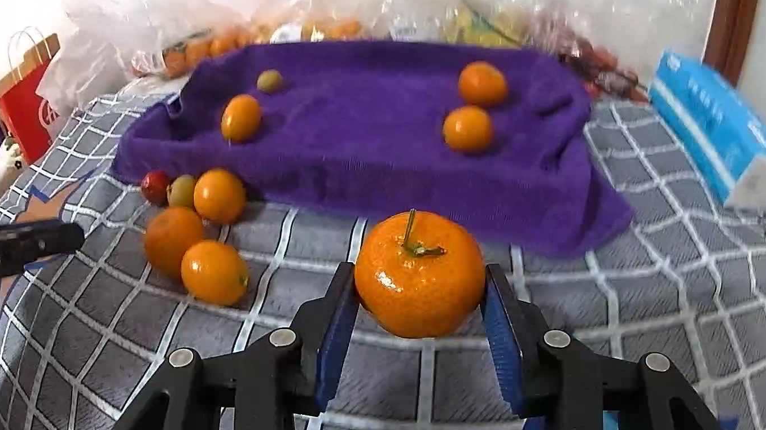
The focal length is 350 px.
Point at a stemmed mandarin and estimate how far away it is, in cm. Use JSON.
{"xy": [420, 274], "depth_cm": 10.0}
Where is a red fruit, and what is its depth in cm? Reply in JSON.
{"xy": [155, 185], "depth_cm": 19.2}
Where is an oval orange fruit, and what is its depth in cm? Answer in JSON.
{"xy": [240, 118], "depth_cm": 24.1}
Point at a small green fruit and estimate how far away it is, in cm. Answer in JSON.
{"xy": [270, 80], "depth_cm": 30.8}
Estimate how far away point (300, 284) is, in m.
0.16
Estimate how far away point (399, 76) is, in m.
0.33
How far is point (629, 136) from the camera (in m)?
0.26
